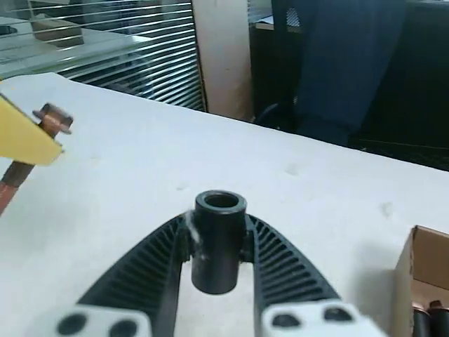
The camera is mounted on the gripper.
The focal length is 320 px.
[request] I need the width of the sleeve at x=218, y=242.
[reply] 20 mm
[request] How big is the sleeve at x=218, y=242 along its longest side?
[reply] 42 mm
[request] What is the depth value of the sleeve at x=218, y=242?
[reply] 118 mm
